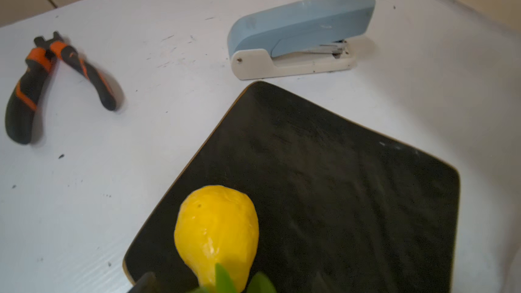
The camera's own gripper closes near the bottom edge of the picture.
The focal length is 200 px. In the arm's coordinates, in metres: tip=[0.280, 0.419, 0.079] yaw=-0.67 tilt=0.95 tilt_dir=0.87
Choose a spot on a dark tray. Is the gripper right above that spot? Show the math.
Dark tray: pixel (347, 195)
Going straight down, the gripper lands at: (231, 284)
Gap right in the image ≈ 0.098 m
Gap up in the image ≈ 0.060 m
Image right, in the arm's axes = (cos(yaw), sin(yaw)) = (cos(-0.67), sin(-0.67)) = (0.784, -0.621)
Image up, in the arm's axes = (-sin(yaw), cos(yaw)) = (0.621, 0.784)
Move = gap right × image right + gap up × image up = 0.098 × (0.784, -0.621) + 0.060 × (0.621, 0.784) = (0.114, -0.014) m
Target = tip + move = (0.280, 0.419) + (0.114, -0.014) = (0.394, 0.405) m
Distance to move = √(0.114² + (-0.014)²) = 0.115 m
Lined up (within 0.02 m)? 0.115 ≥ 0.02, so no
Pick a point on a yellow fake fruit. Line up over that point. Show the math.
Yellow fake fruit: pixel (217, 233)
Going straight down, the gripper lands at: (231, 284)
Gap right in the image ≈ -0.008 m
Gap up in the image ≈ 0.024 m
Image right, in the arm's axes = (cos(yaw), sin(yaw)) = (cos(-0.67), sin(-0.67)) = (0.784, -0.621)
Image up, in the arm's axes = (-sin(yaw), cos(yaw)) = (0.621, 0.784)
Move = gap right × image right + gap up × image up = -0.008 × (0.784, -0.621) + 0.024 × (0.621, 0.784) = (0.009, 0.024) m
Target = tip + move = (0.280, 0.419) + (0.009, 0.024) = (0.289, 0.443) m
Distance to move = √(0.009² + 0.024²) = 0.026 m
Lined up to begin with (within 0.02 m)? 0.026 ≥ 0.02, so no
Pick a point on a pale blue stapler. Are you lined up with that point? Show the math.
Pale blue stapler: pixel (300, 37)
Going straight down, the gripper lands at: (231, 284)
Gap right in the image ≈ 0.072 m
Gap up in the image ≈ 0.207 m
Image right, in the arm's axes = (cos(yaw), sin(yaw)) = (cos(-0.67), sin(-0.67)) = (0.784, -0.621)
Image up, in the arm's axes = (-sin(yaw), cos(yaw)) = (0.621, 0.784)
Move = gap right × image right + gap up × image up = 0.072 × (0.784, -0.621) + 0.207 × (0.621, 0.784) = (0.185, 0.118) m
Target = tip + move = (0.280, 0.419) + (0.185, 0.118) = (0.465, 0.537) m
Distance to move = √(0.185² + 0.118²) = 0.219 m
Lined up (within 0.02 m)? 0.219 ≥ 0.02, so no
